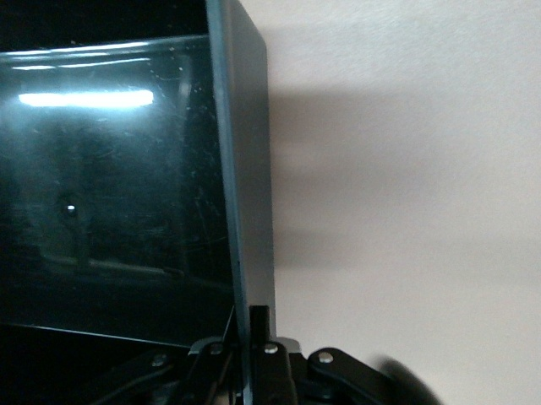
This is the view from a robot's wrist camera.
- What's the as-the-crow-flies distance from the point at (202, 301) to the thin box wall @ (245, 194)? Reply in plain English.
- Straight line: 15.2 cm.
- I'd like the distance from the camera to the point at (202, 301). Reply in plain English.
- I'd estimate 24.6 cm.
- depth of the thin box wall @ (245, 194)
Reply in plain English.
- I'd estimate 12.2 cm.
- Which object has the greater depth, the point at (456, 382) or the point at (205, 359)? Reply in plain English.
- That would be the point at (456, 382).
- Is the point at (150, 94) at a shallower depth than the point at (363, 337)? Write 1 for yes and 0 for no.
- 1
